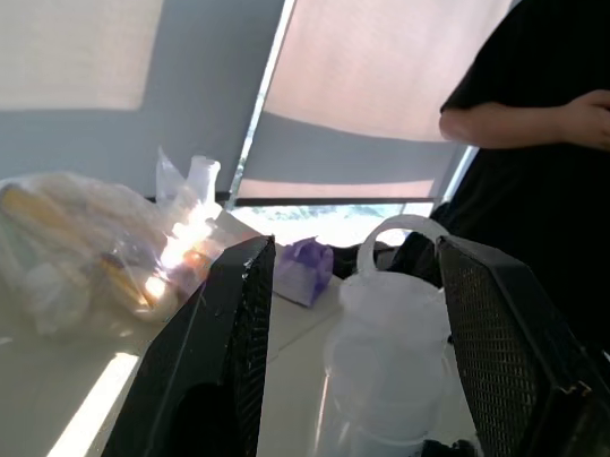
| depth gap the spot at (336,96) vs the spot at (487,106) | 0.49 meters |
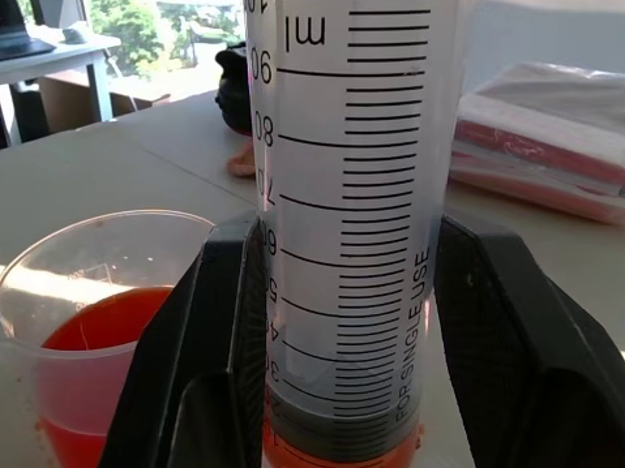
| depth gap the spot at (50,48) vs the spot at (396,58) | 0.92 meters |
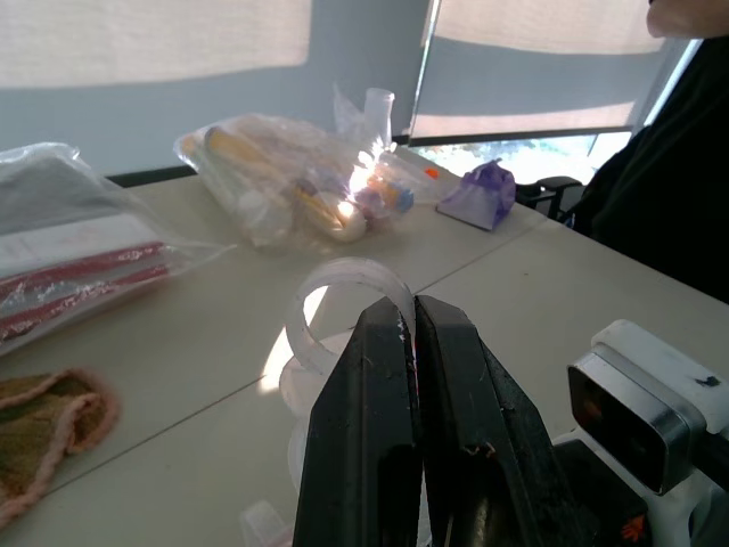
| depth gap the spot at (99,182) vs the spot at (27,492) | 0.23 meters |
